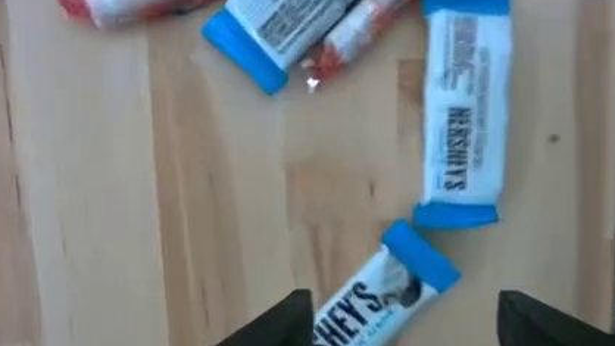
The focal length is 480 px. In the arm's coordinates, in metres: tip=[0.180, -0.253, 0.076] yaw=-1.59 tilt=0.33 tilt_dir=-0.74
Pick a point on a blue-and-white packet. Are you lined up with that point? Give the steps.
Blue-and-white packet: pixel (375, 311)
Where the gripper would land: (347, 254)
Gap right in the image ≈ 0.009 m
Gap up in the image ≈ -0.022 m
Image right, in the arm's axes = (cos(yaw), sin(yaw)) = (cos(-1.59), sin(-1.59)) = (-0.019, -1.000)
Image up, in the arm's axes = (-sin(yaw), cos(yaw)) = (1.000, -0.019)
Move = gap right · image right + gap up · image up = 0.009 · (-0.019, -1.000) + (-0.022) · (1.000, -0.019) = (-0.022, -0.009) m
Goal = tip + move = (0.180, -0.253) + (-0.022, -0.009) = (0.158, -0.262) m
Length of the move = √((-0.022)² + (-0.009)²) = 0.024 m
Lined up (within 0.02 m)? 0.024 ≥ 0.02, so no
